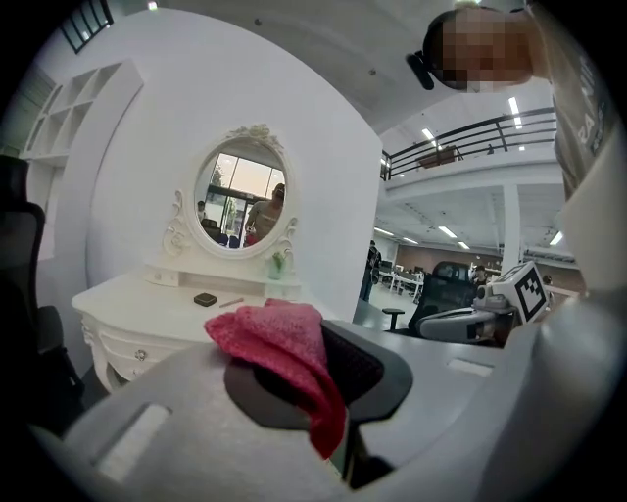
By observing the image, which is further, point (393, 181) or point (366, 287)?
point (366, 287)

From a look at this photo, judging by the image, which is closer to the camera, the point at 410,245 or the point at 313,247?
the point at 313,247

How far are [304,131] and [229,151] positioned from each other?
1.504 feet

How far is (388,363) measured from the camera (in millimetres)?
44

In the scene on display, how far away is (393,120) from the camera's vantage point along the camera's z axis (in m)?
3.28

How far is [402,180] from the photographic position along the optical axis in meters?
2.83

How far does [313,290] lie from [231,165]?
86.7 cm

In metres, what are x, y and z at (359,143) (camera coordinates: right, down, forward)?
(0.356, -0.801, 0.970)

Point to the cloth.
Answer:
[278,337]

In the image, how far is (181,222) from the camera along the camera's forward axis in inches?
22.04

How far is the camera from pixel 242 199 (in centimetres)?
71.5

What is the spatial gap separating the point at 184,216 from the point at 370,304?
3.69 m

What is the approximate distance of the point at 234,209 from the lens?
2.309ft

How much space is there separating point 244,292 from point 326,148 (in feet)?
3.19

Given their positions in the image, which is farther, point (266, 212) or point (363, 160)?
point (363, 160)

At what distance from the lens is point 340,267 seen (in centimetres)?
99.1

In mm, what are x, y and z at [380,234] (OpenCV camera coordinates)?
(2550, -479, 5237)

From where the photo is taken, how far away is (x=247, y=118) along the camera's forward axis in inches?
24.59
